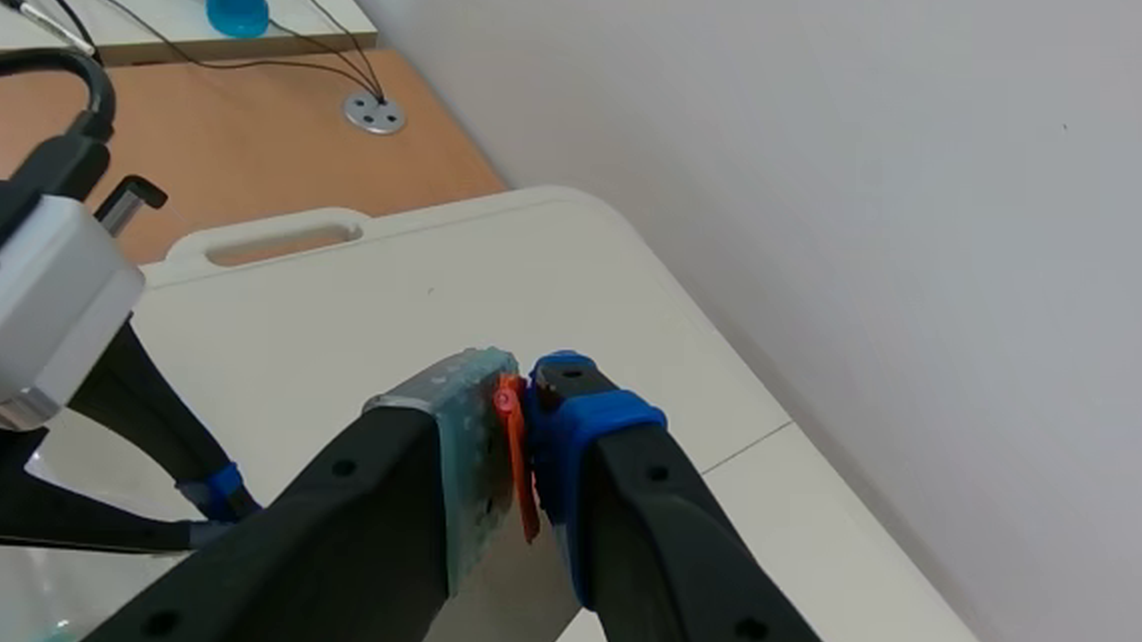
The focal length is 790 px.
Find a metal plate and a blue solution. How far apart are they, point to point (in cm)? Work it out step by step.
Metal plate: at (369, 115), depth ≈ 92.4 cm
Blue solution: at (235, 1), depth ≈ 88.8 cm
Gap in the image plane ≈ 18.9 cm
Depth gap = 92.4 - 88.8 = 3.6 cm
Straight-line distance = √(gap in the image plane² + depth gap²) = √(18.9² + 3.6²) = 19.2 cm
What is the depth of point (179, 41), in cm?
85.9
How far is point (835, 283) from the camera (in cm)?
68.3
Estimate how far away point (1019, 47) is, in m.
0.524
